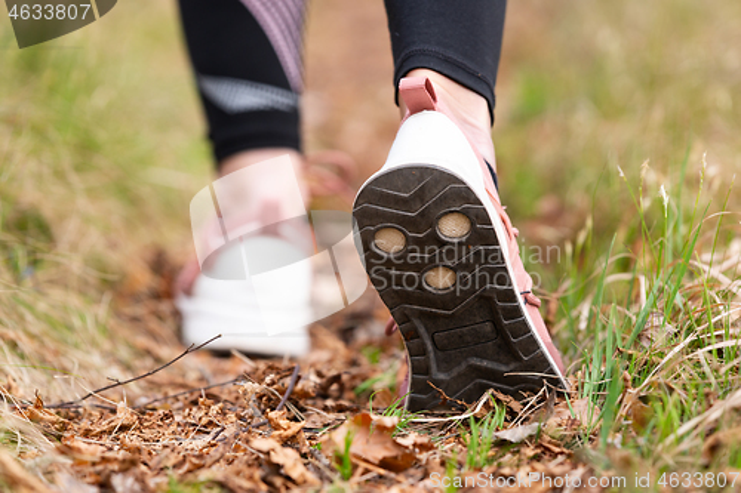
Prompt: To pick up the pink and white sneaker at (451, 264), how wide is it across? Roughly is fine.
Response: approx. 0.07 m

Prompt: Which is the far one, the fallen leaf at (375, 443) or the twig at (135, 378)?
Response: the twig

